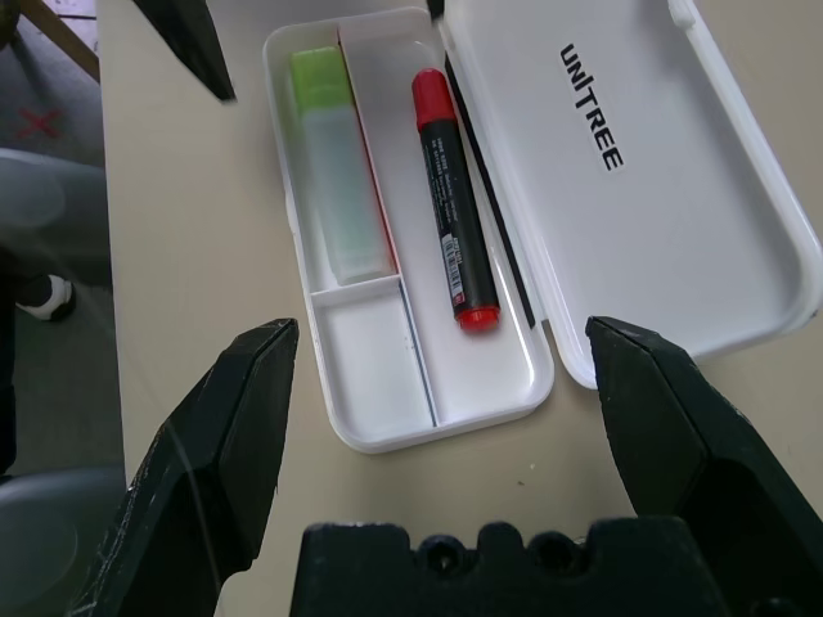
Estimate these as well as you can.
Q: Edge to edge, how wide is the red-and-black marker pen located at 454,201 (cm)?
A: 1.7 cm
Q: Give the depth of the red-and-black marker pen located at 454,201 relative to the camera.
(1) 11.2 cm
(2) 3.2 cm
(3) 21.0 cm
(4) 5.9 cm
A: 3
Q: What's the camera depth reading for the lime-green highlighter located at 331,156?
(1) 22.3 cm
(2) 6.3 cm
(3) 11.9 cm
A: 1
